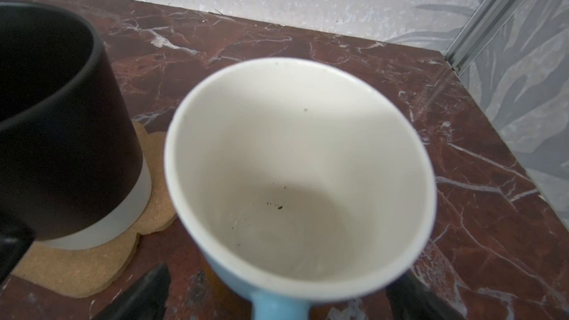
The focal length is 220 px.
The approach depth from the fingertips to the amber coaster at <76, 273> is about 2.5 centimeters.
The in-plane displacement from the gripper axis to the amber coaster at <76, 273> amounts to 11.6 centimeters left and 3.3 centimeters down.
